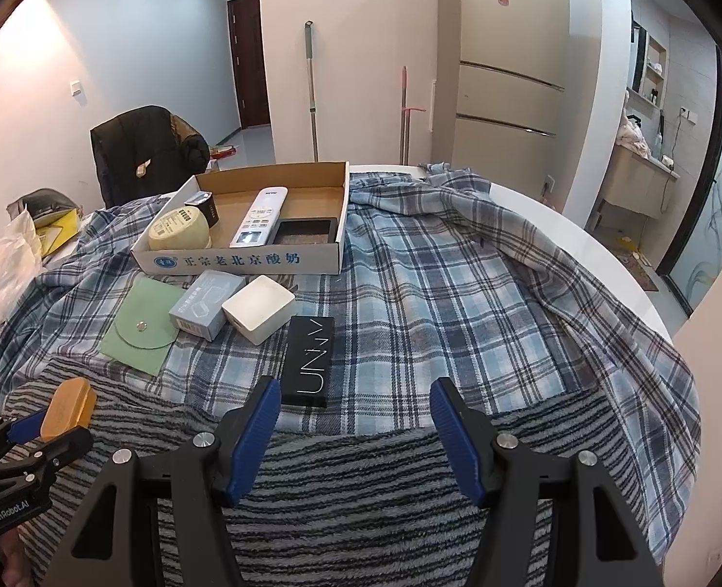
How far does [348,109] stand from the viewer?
1446mm

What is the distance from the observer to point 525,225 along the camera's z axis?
0.899 ft

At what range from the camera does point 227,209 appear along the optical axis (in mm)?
372

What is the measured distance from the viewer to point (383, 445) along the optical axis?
15.0 centimetres

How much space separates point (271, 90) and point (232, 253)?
5.294ft

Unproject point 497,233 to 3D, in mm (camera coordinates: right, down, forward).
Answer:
(153, -68, 305)

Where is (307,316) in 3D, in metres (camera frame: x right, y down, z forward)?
(-0.041, 0.018, 0.227)

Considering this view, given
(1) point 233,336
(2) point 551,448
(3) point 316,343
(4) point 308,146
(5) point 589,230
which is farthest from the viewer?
(5) point 589,230

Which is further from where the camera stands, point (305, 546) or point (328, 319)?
point (328, 319)

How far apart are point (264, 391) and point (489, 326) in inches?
8.09

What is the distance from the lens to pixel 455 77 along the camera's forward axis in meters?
0.993

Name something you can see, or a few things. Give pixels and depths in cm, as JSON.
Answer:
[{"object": "black box", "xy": [311, 362], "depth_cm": 19.8}, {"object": "cardboard tray", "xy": [237, 265], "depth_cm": 27.5}]

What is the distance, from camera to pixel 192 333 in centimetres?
22.8

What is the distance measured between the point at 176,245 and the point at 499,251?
354mm

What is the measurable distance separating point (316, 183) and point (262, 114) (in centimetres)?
426.6

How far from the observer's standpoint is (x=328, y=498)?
0.127 meters

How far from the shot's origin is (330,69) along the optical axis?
128.0 cm

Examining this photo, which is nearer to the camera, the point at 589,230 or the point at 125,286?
the point at 125,286
